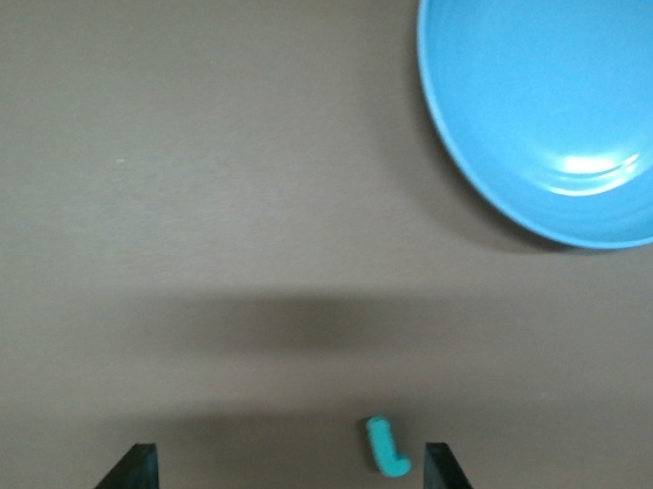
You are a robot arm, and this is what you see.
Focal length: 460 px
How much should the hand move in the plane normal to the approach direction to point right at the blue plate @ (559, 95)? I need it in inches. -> 5.6 in right, then 6.2 in up
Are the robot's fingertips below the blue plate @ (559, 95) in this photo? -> yes
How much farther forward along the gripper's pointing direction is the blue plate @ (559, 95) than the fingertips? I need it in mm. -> 98 mm
